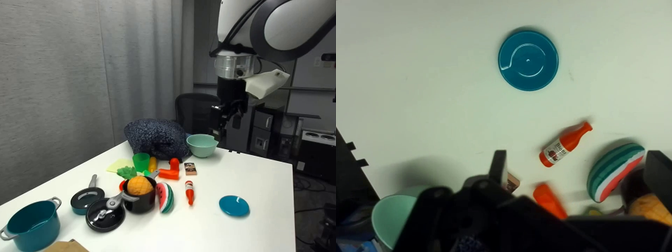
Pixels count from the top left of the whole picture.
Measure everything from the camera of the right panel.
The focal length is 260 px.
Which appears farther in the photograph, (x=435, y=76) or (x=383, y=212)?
(x=383, y=212)

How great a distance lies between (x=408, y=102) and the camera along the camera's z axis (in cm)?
51.0

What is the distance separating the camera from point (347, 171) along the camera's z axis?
1.57 metres

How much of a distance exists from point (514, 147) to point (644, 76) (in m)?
0.26

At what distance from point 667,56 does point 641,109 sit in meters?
0.09

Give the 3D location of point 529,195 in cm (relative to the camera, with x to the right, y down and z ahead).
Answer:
(5.4, 14.7, 54.0)

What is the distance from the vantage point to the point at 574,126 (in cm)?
45.9

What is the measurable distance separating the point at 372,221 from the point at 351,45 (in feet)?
1.09

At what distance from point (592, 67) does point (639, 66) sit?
73mm

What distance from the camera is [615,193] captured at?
0.50 meters

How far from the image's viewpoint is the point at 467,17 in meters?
0.42

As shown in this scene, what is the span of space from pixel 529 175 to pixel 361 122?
360 millimetres

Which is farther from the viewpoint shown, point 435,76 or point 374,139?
point 374,139

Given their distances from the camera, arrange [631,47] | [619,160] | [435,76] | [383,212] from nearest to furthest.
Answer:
[631,47]
[619,160]
[435,76]
[383,212]

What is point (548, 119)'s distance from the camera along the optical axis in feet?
1.52

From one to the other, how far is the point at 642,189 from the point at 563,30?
31.6 centimetres

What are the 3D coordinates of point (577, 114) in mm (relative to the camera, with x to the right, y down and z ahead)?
(132, -20, 449)

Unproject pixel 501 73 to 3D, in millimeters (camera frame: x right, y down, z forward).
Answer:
(-3, -90, 438)

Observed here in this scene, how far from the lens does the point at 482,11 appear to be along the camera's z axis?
41.4cm

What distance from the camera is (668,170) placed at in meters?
0.13

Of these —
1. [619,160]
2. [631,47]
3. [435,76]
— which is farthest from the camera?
[435,76]

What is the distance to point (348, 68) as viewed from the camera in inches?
20.00
